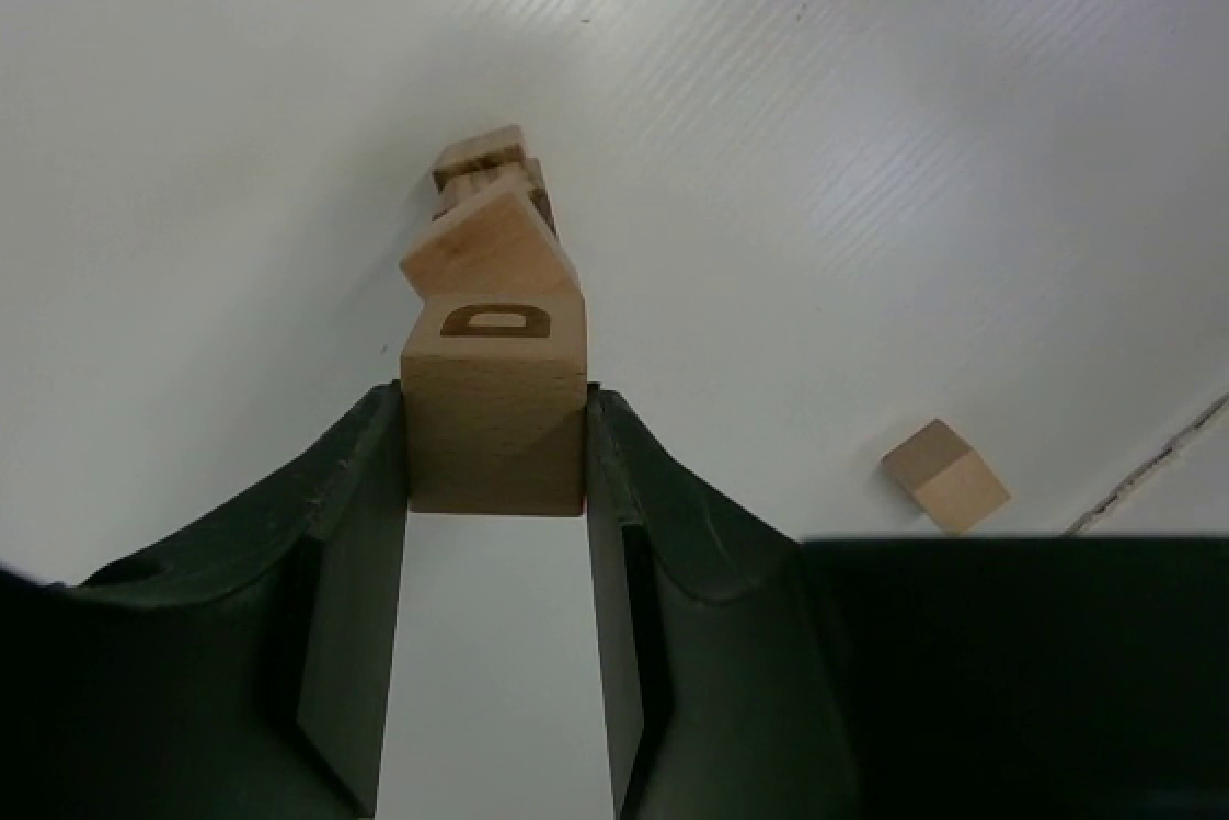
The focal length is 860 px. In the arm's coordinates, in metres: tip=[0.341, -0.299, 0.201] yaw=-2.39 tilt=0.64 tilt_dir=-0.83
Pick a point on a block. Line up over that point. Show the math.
Block: at (491, 360)
Going straight down, the gripper lands at: (497, 401)
Error right in the picture ~ 0.000 m
Error up in the picture ~ 0.011 m
Picture right, in the arm's axes = (cos(yaw), sin(yaw)) = (cos(-2.39), sin(-2.39)) = (-0.731, -0.683)
Picture up, in the arm's axes = (-sin(yaw), cos(yaw)) = (0.683, -0.731)
Move = error right * picture right + error up * picture up = 0.000 * (-0.731, -0.683) + 0.011 * (0.683, -0.731) = (0.008, -0.008) m
Goal = tip + move = (0.341, -0.299) + (0.008, -0.008) = (0.349, -0.307) m
Length of the move = sqrt(0.008**2 + (-0.008)**2) = 0.011 m
Lined up to begin with (within 0.02 m)? 0.011 < 0.02, so yes
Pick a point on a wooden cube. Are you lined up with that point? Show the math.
Wooden cube: at (491, 244)
Going straight down, the gripper lands at: (497, 401)
Error right in the picture ~ -0.002 m
Error up in the picture ~ 0.021 m
Picture right, in the arm's axes = (cos(yaw), sin(yaw)) = (cos(-2.39), sin(-2.39)) = (-0.731, -0.683)
Picture up, in the arm's axes = (-sin(yaw), cos(yaw)) = (0.683, -0.731)
Move = error right * picture right + error up * picture up = -0.002 * (-0.731, -0.683) + 0.021 * (0.683, -0.731) = (0.016, -0.014) m
Goal = tip + move = (0.341, -0.299) + (0.016, -0.014) = (0.357, -0.313) m
Length of the move = sqrt(0.016**2 + (-0.014)**2) = 0.021 m
Lined up (within 0.02 m)? 0.021 >= 0.02, so no
